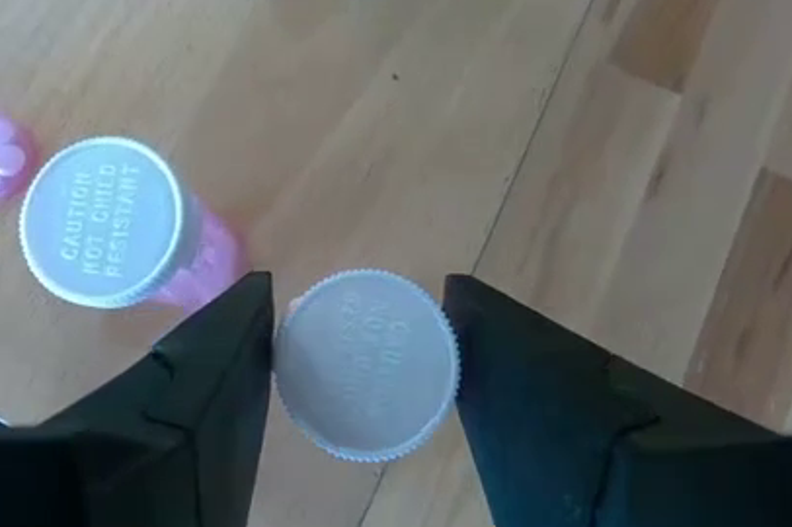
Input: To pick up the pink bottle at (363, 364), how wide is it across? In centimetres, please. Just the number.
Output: 2.6
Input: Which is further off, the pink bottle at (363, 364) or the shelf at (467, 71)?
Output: shelf
